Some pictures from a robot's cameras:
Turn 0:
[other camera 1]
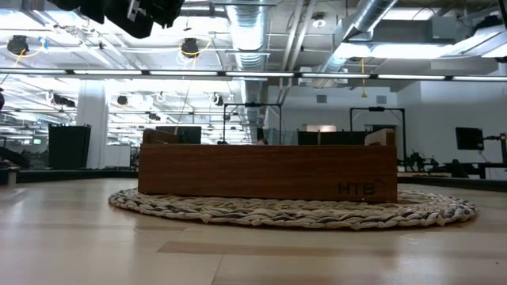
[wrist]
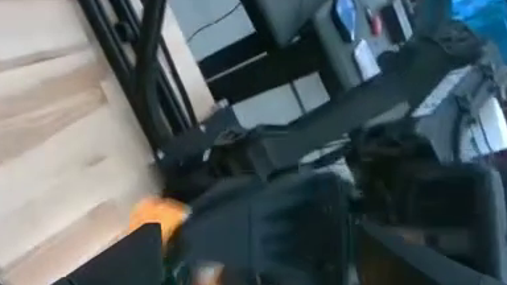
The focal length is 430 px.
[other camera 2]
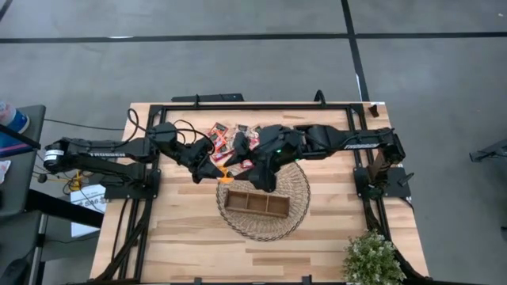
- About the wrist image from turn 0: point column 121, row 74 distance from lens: 56.9 centimeters
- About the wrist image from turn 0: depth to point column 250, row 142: 52.7 centimeters
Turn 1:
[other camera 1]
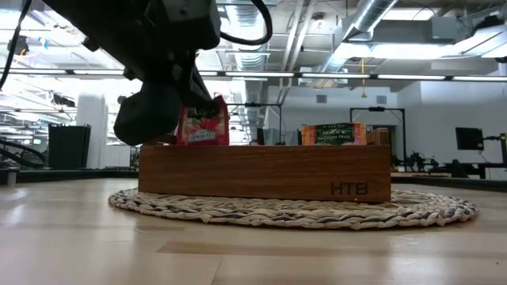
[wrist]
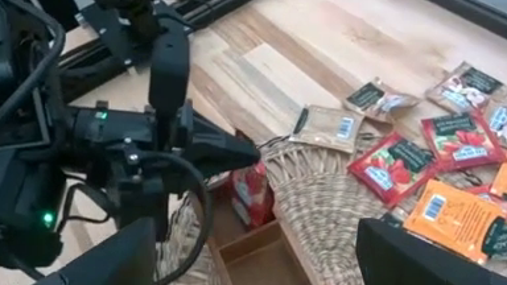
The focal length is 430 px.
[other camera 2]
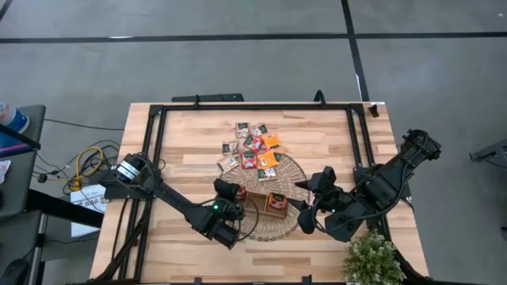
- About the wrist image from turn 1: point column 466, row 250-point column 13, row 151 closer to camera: Point column 13, row 151
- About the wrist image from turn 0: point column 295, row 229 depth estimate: 19.8 centimeters
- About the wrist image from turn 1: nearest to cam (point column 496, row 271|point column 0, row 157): Point column 0, row 157
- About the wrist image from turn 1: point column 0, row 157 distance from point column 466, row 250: 40.6 centimeters
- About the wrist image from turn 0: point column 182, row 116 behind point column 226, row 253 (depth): 47.3 centimeters
